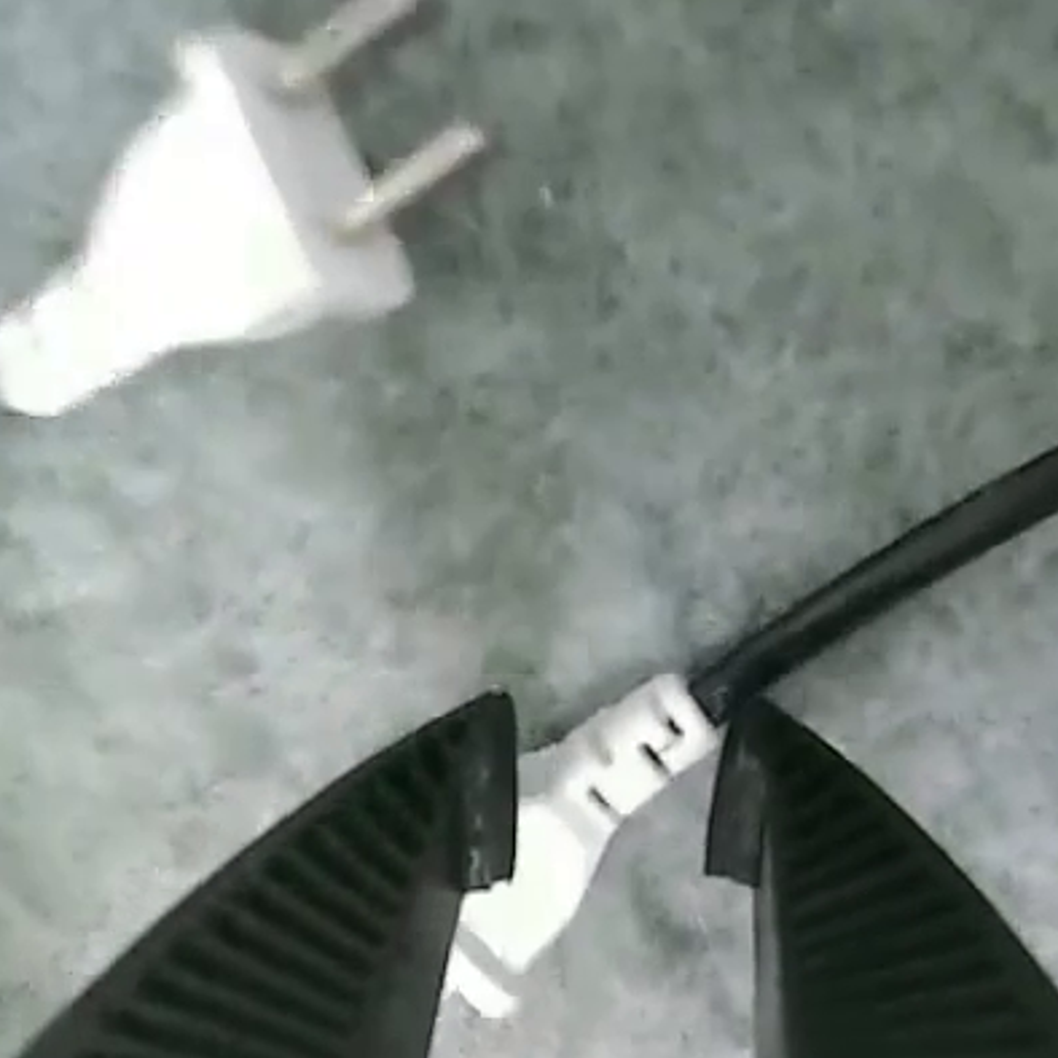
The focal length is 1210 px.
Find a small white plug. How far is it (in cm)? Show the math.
Pixel: (575, 828)
Edge pixels: (452, 985), (686, 680)
Span in the image = sqrt((686 - 452)^2 + (985 - 680)^2) = 384 px
Actual span ≈ 4.2 cm
Depth = focal length * actual span / span in the image = 1210 * 4.2 / 384 = 13.2 cm
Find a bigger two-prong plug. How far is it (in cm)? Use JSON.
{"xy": [216, 224], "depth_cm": 9.9}
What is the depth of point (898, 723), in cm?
12.6
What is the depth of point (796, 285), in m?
0.11
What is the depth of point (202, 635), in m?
0.13
